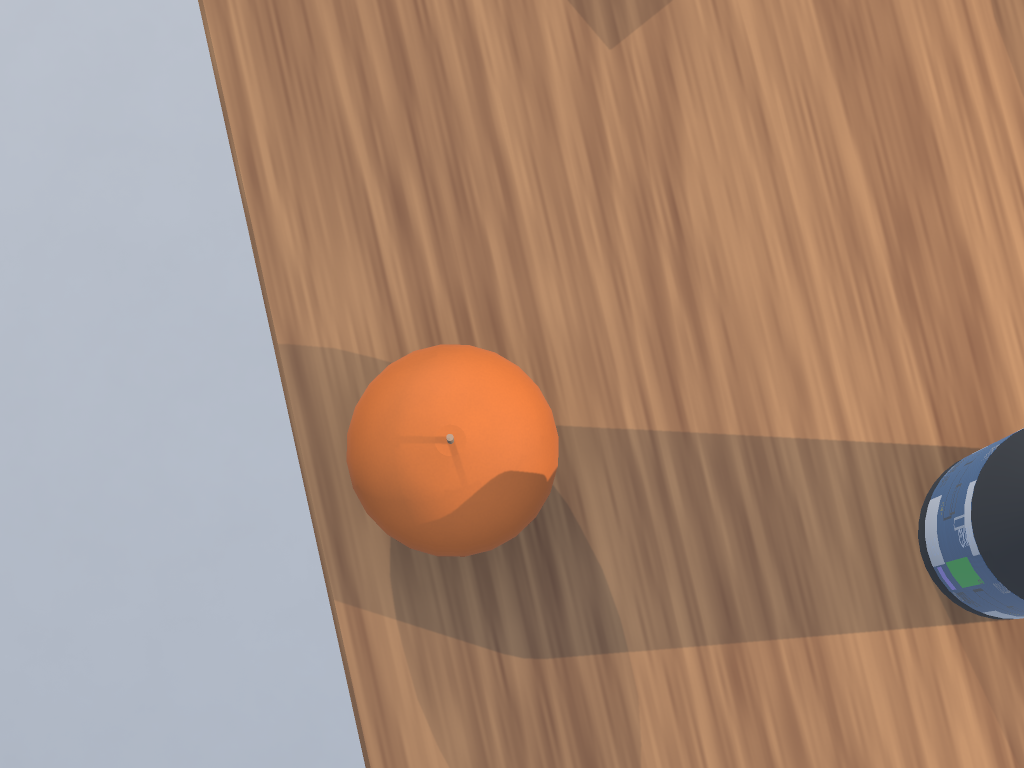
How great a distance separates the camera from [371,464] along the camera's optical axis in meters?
0.825

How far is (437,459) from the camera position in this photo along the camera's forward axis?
814 millimetres

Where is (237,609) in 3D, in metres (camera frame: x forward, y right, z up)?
(1.813, -0.214, -0.176)

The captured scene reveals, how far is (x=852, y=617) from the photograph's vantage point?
0.878 metres

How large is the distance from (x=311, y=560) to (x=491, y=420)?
40.13 inches

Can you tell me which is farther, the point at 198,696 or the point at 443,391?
the point at 198,696

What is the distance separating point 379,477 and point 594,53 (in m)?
0.198

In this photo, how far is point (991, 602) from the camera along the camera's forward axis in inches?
32.43

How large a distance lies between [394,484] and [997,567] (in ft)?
0.688

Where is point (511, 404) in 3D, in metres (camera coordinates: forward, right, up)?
(0.823, 0.000, -0.007)

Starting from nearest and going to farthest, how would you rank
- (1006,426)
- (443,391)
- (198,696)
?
(443,391) < (1006,426) < (198,696)

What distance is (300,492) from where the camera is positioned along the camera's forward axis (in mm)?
1825

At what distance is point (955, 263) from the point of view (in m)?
0.896

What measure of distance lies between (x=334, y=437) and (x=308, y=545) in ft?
3.096

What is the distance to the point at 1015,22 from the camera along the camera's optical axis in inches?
35.74

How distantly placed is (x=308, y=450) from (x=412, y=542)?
7.3 cm

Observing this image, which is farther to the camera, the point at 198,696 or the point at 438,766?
the point at 198,696

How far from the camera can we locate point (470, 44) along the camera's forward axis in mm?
906

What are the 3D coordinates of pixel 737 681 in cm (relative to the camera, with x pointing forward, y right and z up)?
(87.5, 8.5, -11.2)

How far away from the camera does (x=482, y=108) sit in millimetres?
903

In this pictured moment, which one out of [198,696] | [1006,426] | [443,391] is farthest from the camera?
[198,696]

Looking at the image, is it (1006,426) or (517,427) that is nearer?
(517,427)

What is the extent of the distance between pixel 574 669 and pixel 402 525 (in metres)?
0.097
